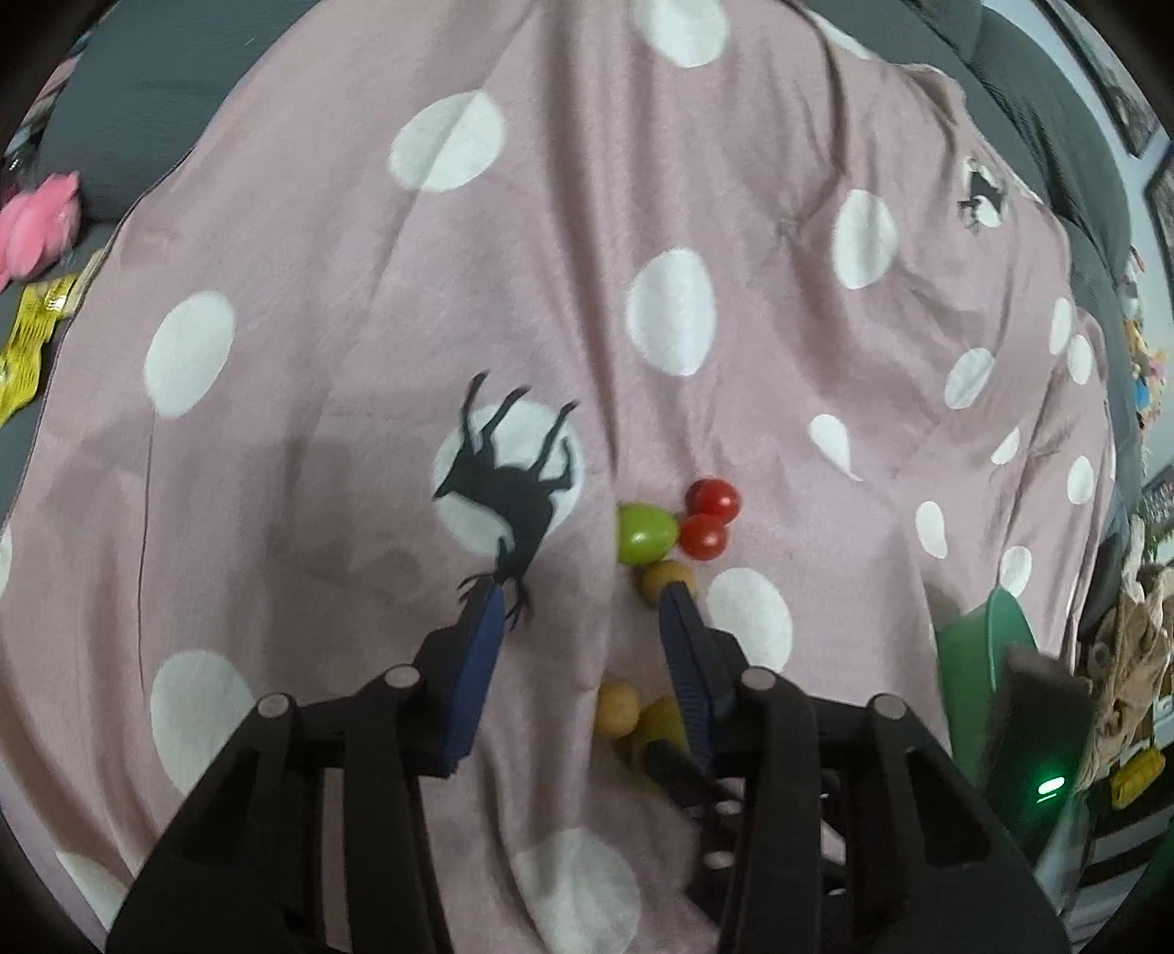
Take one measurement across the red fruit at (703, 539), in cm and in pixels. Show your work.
Physical span ≈ 2.7 cm
Opposite edges: (701, 560), (706, 513)
Apparent span = √((706 − 701)² + (560 − 513)²) = 47 px
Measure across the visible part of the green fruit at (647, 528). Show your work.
Physical span ≈ 3.0 cm
Opposite edges: (647, 505), (647, 563)
Apparent span = 563 − 505 = 58 px
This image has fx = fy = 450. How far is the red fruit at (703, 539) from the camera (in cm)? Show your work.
Depth = focal length × physical span / apparent span = 450 × 2.7 / 47 = 25.9 cm
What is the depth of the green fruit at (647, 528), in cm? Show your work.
Depth = focal length × physical span / apparent span = 450 × 3.0 / 58 = 23.3 cm
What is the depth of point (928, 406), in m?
0.33
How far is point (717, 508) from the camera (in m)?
0.27
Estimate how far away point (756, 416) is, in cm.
28.7
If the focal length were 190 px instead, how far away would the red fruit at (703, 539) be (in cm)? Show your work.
Depth = focal length × physical span / apparent span = 190 × 2.7 / 47 = 10.9 cm
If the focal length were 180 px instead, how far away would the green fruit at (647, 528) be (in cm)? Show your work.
Depth = focal length × physical span / apparent span = 180 × 3.0 / 58 = 9.3 cm
